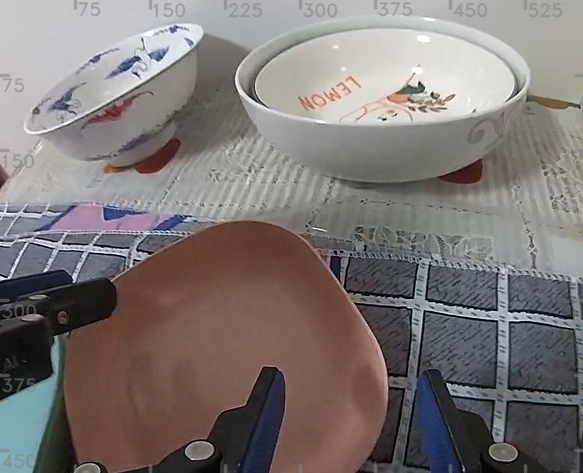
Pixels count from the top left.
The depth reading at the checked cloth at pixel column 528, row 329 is 6.0 in.
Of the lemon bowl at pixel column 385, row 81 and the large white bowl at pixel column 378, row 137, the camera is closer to the large white bowl.
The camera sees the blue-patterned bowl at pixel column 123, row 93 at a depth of 9.4 in.
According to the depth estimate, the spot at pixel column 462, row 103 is 10.3 in from the camera.
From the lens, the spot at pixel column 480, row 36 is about 9.8 in away.
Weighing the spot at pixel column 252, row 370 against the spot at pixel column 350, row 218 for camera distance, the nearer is the spot at pixel column 252, row 370.
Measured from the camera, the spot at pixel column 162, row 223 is 9.5 in away.
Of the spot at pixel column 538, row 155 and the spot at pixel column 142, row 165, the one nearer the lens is the spot at pixel column 538, row 155.
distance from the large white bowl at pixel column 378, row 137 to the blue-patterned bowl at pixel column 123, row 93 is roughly 7.1 in
